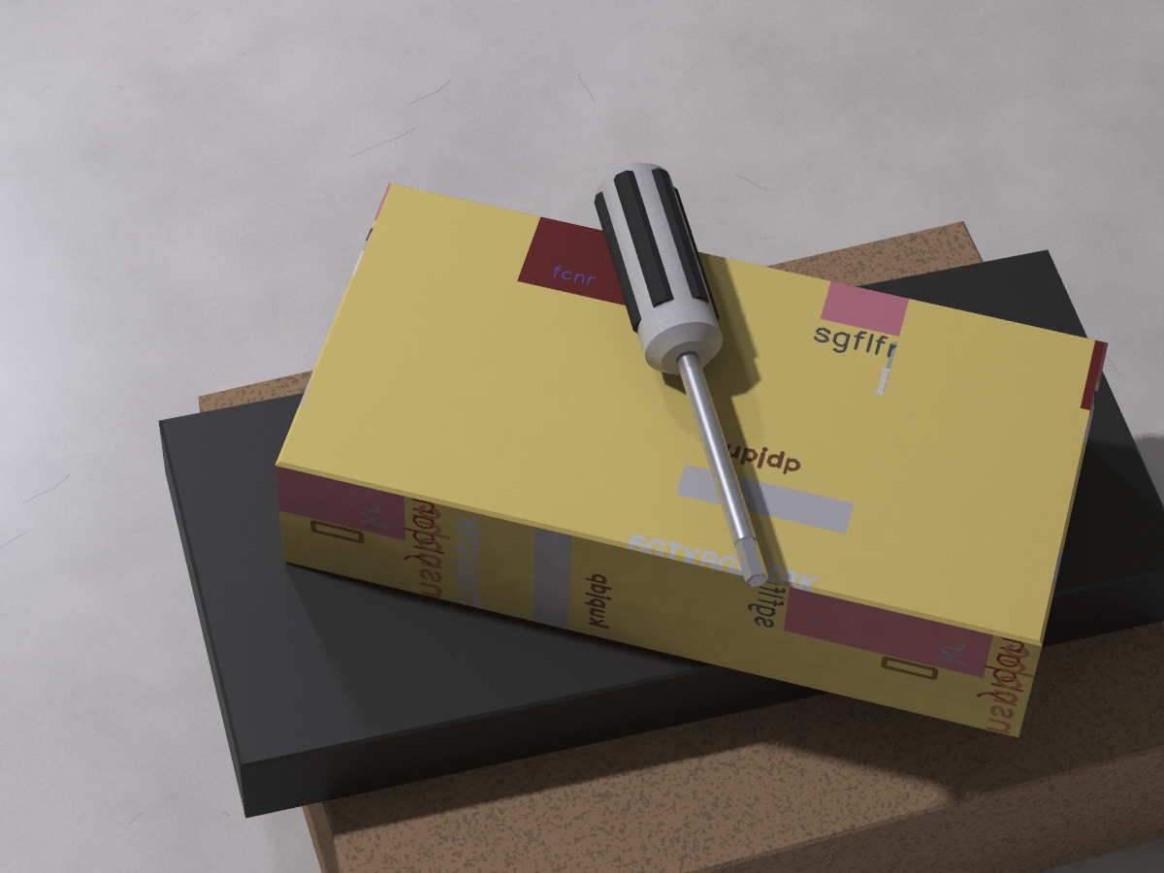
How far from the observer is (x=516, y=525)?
0.709 meters

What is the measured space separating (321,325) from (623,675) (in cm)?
18.7

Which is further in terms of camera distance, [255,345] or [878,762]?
[255,345]

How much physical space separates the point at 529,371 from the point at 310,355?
152 mm

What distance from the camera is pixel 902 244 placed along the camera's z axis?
0.838m

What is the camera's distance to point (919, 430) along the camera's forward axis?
2.379ft

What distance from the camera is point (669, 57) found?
3.081 ft

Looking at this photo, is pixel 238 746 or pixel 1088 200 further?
pixel 1088 200

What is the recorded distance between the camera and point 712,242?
898 mm

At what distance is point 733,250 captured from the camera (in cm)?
89.7

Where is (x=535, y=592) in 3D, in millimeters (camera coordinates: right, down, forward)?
(-10, 35, 728)

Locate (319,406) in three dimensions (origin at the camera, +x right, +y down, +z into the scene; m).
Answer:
(-0.059, -0.007, 0.724)

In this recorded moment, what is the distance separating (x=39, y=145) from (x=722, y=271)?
0.819ft

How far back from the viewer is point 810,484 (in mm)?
715

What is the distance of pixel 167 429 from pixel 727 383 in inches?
5.36

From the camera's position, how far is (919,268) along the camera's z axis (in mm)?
833

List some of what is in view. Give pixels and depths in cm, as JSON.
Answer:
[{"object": "screwdriver", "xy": [674, 317], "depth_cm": 71.9}]

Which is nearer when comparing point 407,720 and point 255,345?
point 407,720
